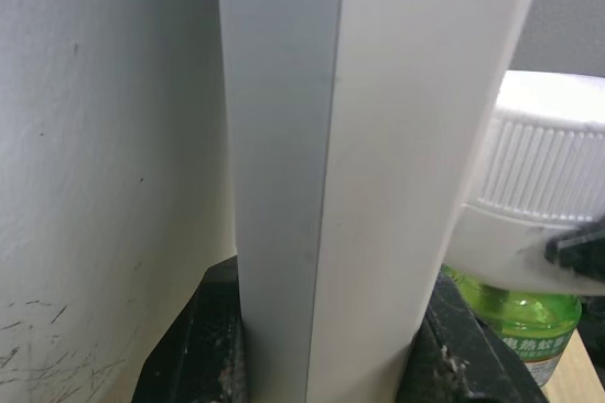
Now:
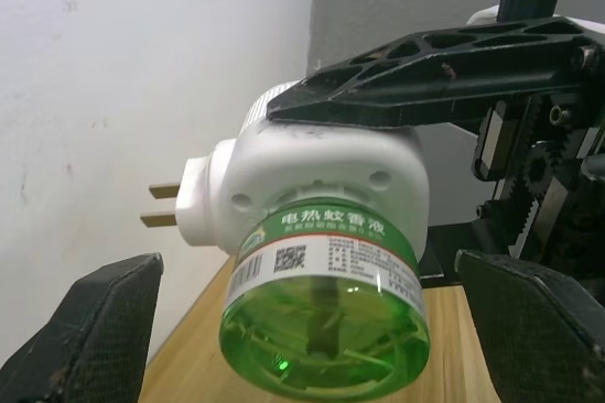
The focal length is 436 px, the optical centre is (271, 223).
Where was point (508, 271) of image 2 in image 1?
on the gripper
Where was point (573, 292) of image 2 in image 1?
on the gripper
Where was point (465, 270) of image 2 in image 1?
on the gripper
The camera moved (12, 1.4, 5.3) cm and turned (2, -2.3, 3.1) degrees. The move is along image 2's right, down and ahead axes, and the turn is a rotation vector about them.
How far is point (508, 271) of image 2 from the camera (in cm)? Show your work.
Match in image 1: it moves with the camera, so can't triangulate
Estimated depth ≈ 8.1 cm
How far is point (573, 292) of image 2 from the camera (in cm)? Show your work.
Match in image 1: it moves with the camera, so can't triangulate
Estimated depth ≈ 7.0 cm
